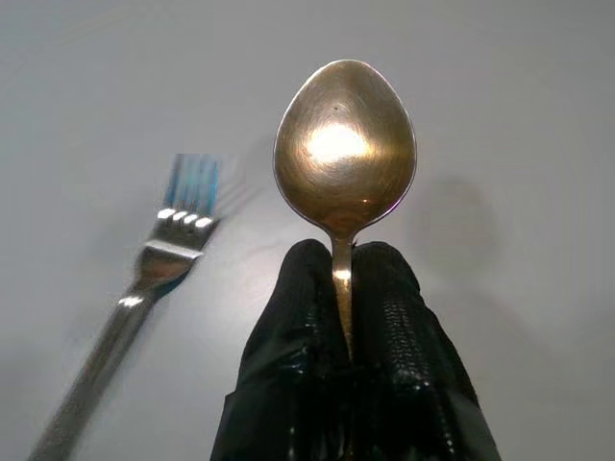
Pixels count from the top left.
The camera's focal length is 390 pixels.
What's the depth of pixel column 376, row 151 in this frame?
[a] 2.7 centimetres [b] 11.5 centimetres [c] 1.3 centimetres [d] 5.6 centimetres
b
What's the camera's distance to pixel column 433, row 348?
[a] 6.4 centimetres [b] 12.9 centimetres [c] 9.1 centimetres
a
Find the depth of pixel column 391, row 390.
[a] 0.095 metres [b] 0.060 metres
b
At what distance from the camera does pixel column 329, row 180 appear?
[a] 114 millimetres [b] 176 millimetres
a
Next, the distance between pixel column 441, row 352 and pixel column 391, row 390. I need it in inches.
0.4 inches
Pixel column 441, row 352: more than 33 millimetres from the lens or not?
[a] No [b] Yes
b
